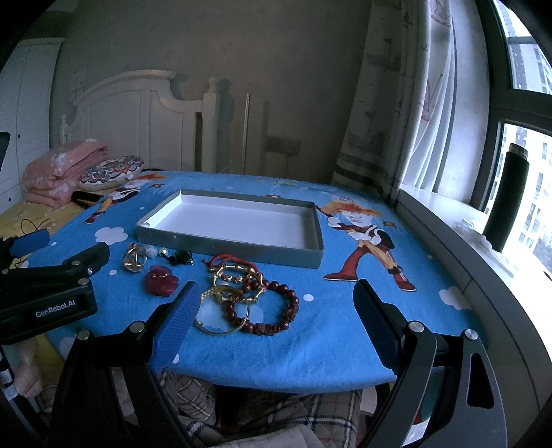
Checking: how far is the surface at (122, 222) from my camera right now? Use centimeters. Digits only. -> 35.0
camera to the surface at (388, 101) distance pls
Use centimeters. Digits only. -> 62.9
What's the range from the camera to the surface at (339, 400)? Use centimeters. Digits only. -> 24.5
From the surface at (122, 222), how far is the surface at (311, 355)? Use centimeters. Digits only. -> 41.2
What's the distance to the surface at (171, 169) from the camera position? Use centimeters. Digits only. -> 111.2
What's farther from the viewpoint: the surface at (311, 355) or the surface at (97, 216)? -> surface at (97, 216)
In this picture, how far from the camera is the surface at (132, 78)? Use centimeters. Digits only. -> 81.5
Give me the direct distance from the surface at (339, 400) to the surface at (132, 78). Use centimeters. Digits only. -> 163.1
